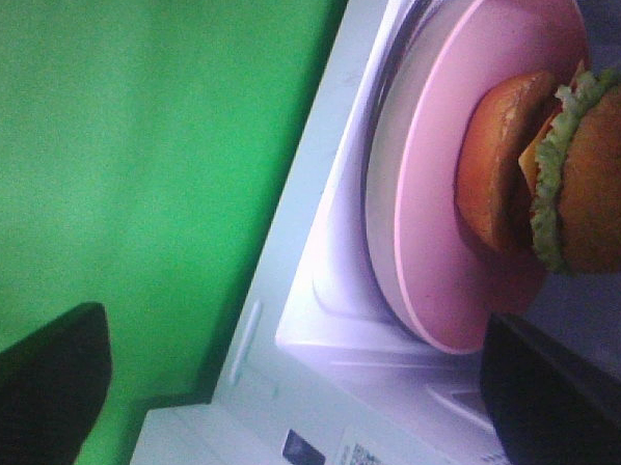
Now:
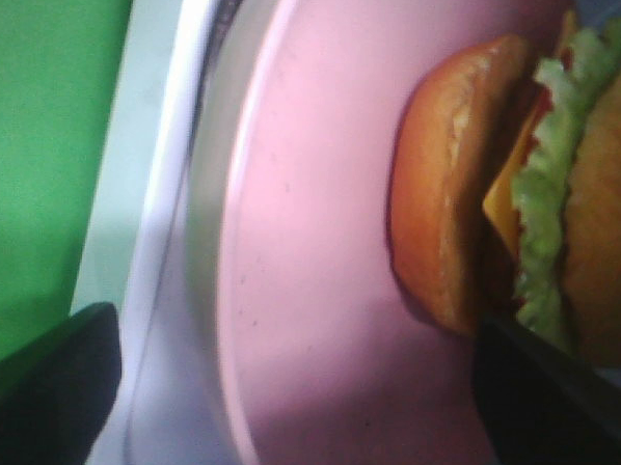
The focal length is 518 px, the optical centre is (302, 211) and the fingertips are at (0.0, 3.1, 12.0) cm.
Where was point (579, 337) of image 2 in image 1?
[564, 243]
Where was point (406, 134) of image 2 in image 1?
[475, 120]
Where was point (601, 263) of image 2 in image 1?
[580, 194]
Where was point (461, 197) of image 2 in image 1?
[505, 159]
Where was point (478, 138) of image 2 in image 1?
[518, 126]
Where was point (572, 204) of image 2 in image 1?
[568, 163]
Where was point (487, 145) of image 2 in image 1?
[523, 131]
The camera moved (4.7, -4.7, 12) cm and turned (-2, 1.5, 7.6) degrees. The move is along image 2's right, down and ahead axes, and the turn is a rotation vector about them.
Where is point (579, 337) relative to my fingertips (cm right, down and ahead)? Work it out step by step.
Same point in image 1: (564, 243)
Lens distortion: small
Without the rotation = (564, 243) rotated by (2, -1.5, -7.6) degrees = (548, 191)
Disparity in y = 191 - 337 = -146 px
Pixels from centre = 191 - 211 = -20 px
Depth = (focal length * move down - pixels from centre * move ahead) / disparity = (518 * (-4.7) - (-20) * 12) / (-146) = (-2434.6 - (-240)) / (-146) = -2194.6 / (-146) = 15.0 cm
Right of the camera = (x - centre x) * depth / focal length = (579 - 302) * 15.0 / 518 = 8.0 cm
Down from the camera = (y - centre y) * depth / focal length = (337 - 211) * 15.0 / 518 = 3.6 cm
Offset = (right, down, depth) - fingertips = (8.0, 3.6, 15.0) - (0.0, 3.1, 12.0) = (8.0, 0.5, 3.0) cm
If I closed now, would that point be between the fingertips? no
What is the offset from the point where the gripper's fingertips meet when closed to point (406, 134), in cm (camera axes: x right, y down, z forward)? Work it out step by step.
Same point in image 1: (475, 120)
Lens distortion: small
Without the rotation = (475, 120) rotated by (2, -1.5, -7.6) degrees = (447, 81)
Disparity in y = 81 - 134 = -53 px
Pixels from centre = 81 - 211 = -130 px
Depth = (focal length * move down - pixels from centre * move ahead) / disparity = (518 * (-4.7) - (-130) * 12) / (-53) = (-2434.6 - (-1560)) / (-53) = -874.6 / (-53) = 16.5 cm
Right of the camera = (x - centre x) * depth / focal length = (406 - 302) * 16.5 / 518 = 3.3 cm
Down from the camera = (y - centre y) * depth / focal length = (134 - 211) * 16.5 / 518 = -2.5 cm
Offset = (right, down, depth) - fingertips = (3.3, -2.5, 16.5) - (0.0, 3.1, 12.0) = (3.3, -5.6, 4.5) cm
If I closed now, would that point be between the fingertips? no
